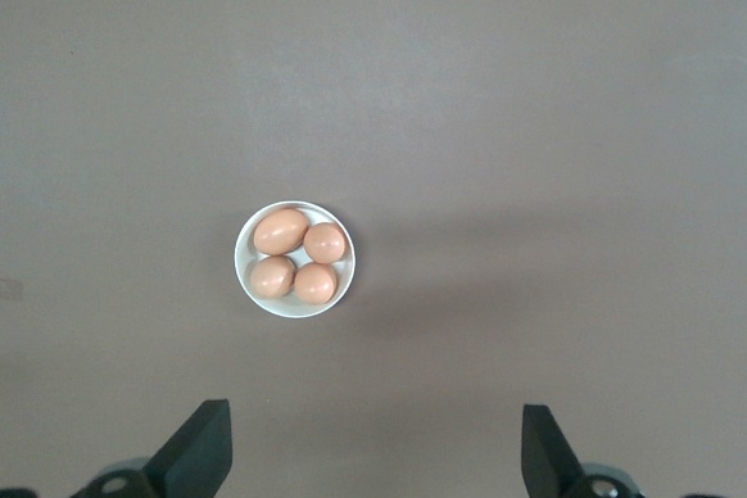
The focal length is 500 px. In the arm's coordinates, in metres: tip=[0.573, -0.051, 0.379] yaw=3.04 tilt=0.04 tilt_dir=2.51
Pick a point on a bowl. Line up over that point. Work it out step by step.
Bowl: at (286, 306)
Where the gripper would land: (388, 242)
Error right in the picture ≈ -0.105 m
Error up in the picture ≈ -0.059 m
Picture right, in the arm's axes = (cos(yaw), sin(yaw)) = (cos(3.04), sin(3.04)) = (-0.995, 0.101)
Picture up, in the arm's axes = (-sin(yaw), cos(yaw)) = (-0.101, -0.995)
Move = error right × picture right + error up × picture up = -0.105 × (-0.995, 0.101) + (-0.059) × (-0.101, -0.995) = (0.110, 0.048) m
Target = tip + move = (0.573, -0.051) + (0.110, 0.048) = (0.683, -0.003) m
Length of the move = √(0.110² + 0.048²) = 0.120 m
Already lined up (within 0.02 m)? 0.120 ≥ 0.02, so no
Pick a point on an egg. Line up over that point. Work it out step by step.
Egg: at (280, 231)
Where the gripper would land: (388, 242)
Error right in the picture ≈ -0.107 m
Error up in the picture ≈ 0.018 m
Picture right, in the arm's axes = (cos(yaw), sin(yaw)) = (cos(3.04), sin(3.04)) = (-0.995, 0.101)
Picture up, in the arm's axes = (-sin(yaw), cos(yaw)) = (-0.101, -0.995)
Move = error right × picture right + error up × picture up = -0.107 × (-0.995, 0.101) + 0.018 × (-0.101, -0.995) = (0.105, -0.029) m
Target = tip + move = (0.573, -0.051) + (0.105, -0.029) = (0.678, -0.080) m
Length of the move = √(0.105² + (-0.029)²) = 0.109 m
Already lined up (within 0.02 m)? 0.109 ≥ 0.02, so no
